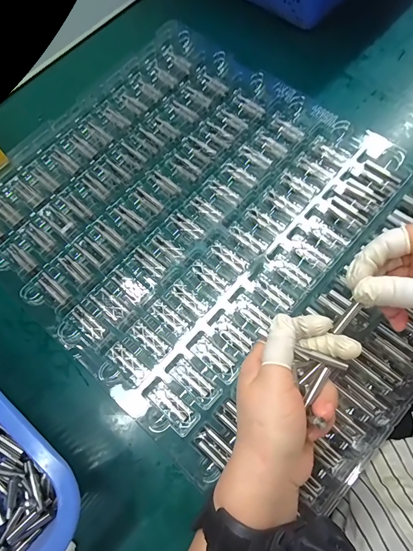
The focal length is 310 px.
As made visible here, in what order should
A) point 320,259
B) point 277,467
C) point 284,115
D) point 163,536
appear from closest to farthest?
point 277,467, point 163,536, point 320,259, point 284,115

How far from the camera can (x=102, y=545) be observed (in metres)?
0.238

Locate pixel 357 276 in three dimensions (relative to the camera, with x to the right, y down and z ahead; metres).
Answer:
(0.109, 0.004, 0.235)

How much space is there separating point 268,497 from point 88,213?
1.101 feet

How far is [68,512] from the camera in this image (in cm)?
18.1

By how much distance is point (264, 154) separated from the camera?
0.400 m

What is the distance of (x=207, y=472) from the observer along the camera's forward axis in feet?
0.793

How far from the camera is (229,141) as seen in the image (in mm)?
409

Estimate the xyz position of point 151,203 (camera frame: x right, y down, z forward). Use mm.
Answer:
(-64, -77, 376)

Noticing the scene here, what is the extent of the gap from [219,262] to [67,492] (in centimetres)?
24.3

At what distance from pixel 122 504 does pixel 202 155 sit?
383 millimetres

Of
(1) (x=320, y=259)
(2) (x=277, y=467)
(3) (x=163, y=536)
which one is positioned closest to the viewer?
(2) (x=277, y=467)

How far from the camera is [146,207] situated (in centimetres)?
37.4

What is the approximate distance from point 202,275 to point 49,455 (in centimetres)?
21.1

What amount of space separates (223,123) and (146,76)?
0.409ft

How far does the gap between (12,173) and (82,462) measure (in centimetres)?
33.0

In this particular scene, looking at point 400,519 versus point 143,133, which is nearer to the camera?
point 400,519

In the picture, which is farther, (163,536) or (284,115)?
(284,115)

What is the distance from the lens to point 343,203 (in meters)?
0.357

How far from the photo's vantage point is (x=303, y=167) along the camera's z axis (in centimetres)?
38.8

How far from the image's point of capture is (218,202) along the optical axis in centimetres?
37.3

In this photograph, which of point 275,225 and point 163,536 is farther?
point 275,225

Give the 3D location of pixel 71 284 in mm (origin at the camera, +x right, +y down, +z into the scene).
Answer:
(-145, 13, 335)
